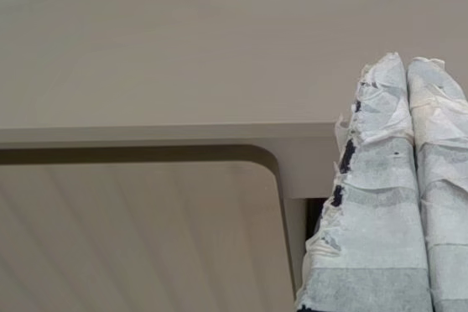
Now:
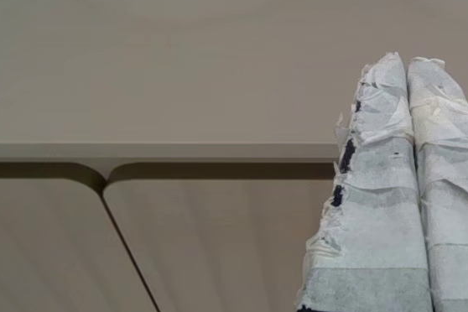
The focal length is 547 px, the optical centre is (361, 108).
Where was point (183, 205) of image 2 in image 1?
out of view
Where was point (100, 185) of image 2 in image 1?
out of view
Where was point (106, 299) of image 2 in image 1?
out of view
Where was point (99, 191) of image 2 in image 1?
out of view
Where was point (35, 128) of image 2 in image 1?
out of view
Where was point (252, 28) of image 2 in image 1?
out of view
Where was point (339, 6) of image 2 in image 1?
out of view
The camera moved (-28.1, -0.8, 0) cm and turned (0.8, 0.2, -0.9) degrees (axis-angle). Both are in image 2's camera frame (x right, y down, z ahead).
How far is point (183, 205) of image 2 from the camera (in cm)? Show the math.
In image 1: out of view, so can't triangulate
Depth ≈ 39.4 cm
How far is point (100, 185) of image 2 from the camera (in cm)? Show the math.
In image 1: out of view, so can't triangulate
Depth ≈ 38.5 cm
